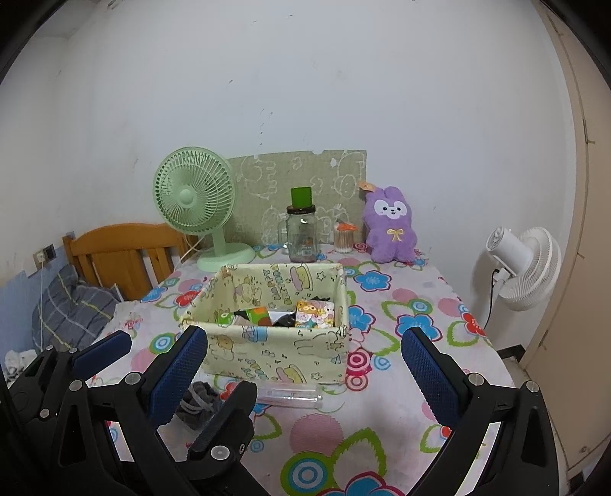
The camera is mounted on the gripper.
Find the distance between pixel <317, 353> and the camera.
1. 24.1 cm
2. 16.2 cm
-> 1
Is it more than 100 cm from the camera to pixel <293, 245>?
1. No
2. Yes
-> 1
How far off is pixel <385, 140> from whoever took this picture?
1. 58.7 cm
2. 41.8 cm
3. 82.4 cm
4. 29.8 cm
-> 1
